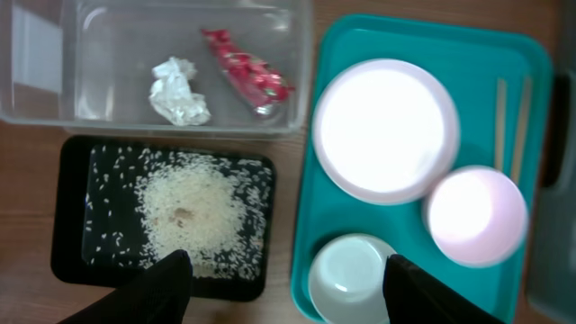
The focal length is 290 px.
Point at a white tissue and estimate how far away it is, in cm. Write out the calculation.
Location: (178, 103)
Edges: (165, 62), (185, 125)
Size in pixels = √((185 − 165)² + (125 − 62)²) = 66 px
True size ≈ 7.9 cm
Depth = focal length × true size / size in pixels = 290 × 7.9 / 66 = 34.7 cm
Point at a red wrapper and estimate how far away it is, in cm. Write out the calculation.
Location: (256, 80)
Edges: (209, 30), (277, 103)
Size in pixels = √((277 − 209)² + (103 − 30)²) = 100 px
True size ≈ 12.1 cm
Depth = focal length × true size / size in pixels = 290 × 12.1 / 100 = 35.1 cm
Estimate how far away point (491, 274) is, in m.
0.401
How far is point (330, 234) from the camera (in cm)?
39.9
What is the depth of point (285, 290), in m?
0.402
